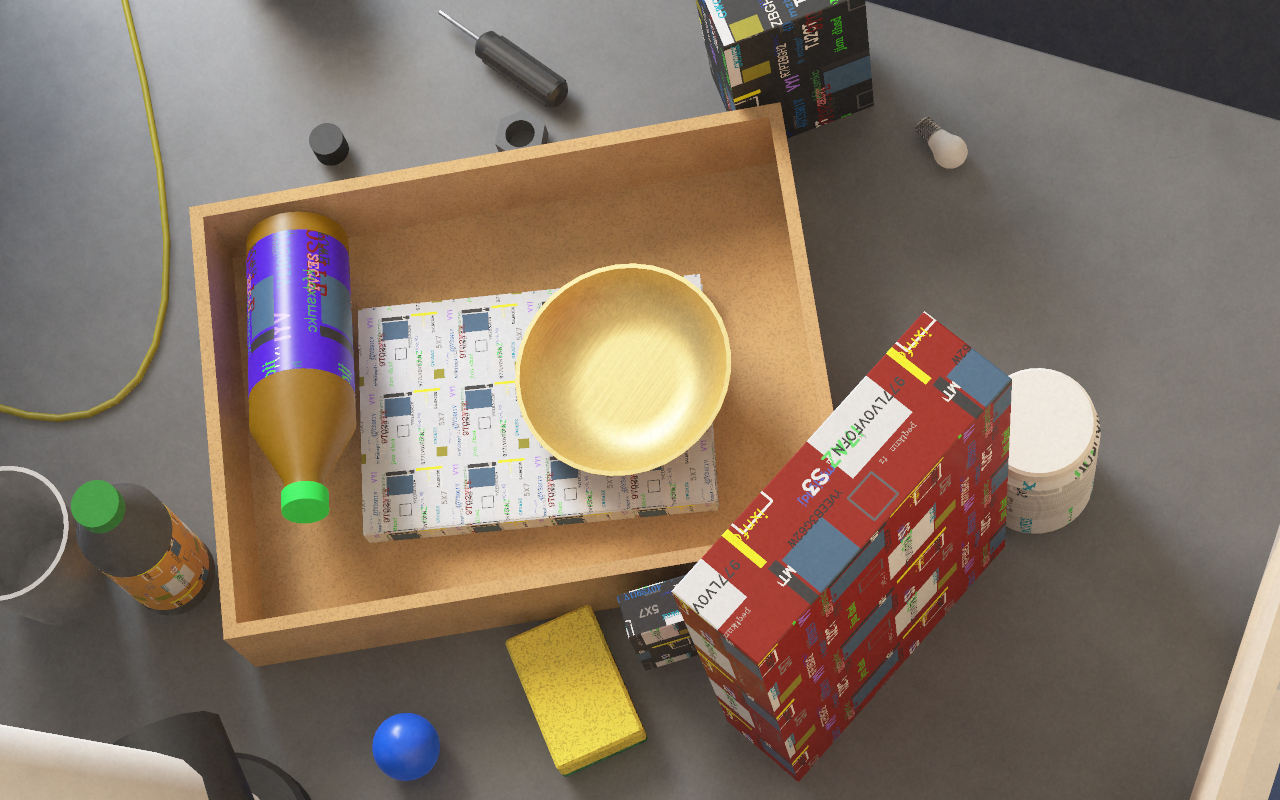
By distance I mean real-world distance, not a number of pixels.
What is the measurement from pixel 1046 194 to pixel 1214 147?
0.116 m

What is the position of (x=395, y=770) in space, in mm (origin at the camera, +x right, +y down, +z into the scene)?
(-153, 233, 1593)

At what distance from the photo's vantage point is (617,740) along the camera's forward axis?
1.588 meters

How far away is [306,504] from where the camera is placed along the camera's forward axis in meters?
1.594

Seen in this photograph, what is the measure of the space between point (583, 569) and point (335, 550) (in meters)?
0.194

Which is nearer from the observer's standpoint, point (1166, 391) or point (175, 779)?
point (175, 779)

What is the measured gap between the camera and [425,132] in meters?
1.775

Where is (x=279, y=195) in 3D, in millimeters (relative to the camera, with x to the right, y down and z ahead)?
(-240, -136, 1689)

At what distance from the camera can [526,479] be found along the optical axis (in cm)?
165.8

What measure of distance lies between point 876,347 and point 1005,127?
0.592 ft

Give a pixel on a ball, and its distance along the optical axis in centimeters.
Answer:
(406, 746), 158.8 centimeters

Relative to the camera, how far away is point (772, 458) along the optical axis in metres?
1.662

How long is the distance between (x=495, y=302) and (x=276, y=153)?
8.21 inches

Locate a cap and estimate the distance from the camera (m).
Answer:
(328, 144), 1.760 m

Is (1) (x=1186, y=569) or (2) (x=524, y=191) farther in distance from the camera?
(2) (x=524, y=191)

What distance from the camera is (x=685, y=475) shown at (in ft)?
5.400

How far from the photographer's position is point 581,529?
1662mm

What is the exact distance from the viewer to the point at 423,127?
1.777 meters

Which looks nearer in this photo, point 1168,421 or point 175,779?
point 175,779
